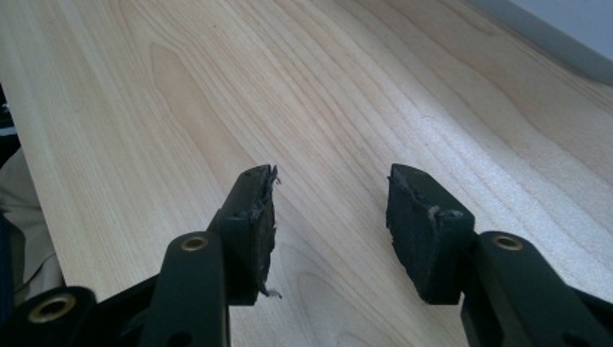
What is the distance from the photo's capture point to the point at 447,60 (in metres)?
0.14

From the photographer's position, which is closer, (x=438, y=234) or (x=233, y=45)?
(x=438, y=234)

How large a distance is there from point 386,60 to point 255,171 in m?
0.09

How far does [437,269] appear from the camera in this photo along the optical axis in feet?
0.24

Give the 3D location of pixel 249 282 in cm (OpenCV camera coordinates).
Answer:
(-1.4, 2.7, 7.7)

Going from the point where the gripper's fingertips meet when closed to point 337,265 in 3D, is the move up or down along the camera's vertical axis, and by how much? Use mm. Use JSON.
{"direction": "down", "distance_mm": 33}

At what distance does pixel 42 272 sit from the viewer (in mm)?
208

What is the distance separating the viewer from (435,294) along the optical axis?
7.7 centimetres

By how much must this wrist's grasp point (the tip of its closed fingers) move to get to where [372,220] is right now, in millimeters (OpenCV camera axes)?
(19, 14, 21)

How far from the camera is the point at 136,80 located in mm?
202

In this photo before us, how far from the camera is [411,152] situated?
0.439 ft

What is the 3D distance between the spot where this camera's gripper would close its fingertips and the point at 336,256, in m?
0.04

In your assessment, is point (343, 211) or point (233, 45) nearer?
point (343, 211)

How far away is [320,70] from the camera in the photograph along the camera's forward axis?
157 mm

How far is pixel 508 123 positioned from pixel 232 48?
145 millimetres

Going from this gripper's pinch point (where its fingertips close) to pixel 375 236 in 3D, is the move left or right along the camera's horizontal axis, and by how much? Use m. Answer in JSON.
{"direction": "right", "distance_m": 0.020}

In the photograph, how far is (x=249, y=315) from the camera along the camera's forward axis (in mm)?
143

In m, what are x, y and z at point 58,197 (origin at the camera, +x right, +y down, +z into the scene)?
(-0.163, 0.016, 0.205)

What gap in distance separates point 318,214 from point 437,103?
0.232ft

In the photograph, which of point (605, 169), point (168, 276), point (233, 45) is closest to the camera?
point (168, 276)

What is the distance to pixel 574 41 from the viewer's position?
112 mm

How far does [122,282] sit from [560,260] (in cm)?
20.3

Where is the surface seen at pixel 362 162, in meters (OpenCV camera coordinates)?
(0.025, -0.005, 0.140)

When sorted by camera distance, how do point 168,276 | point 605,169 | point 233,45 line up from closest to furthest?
point 168,276 → point 605,169 → point 233,45

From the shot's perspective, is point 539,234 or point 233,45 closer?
point 539,234

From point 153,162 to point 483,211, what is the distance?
170mm

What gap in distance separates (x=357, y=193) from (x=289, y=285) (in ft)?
0.17
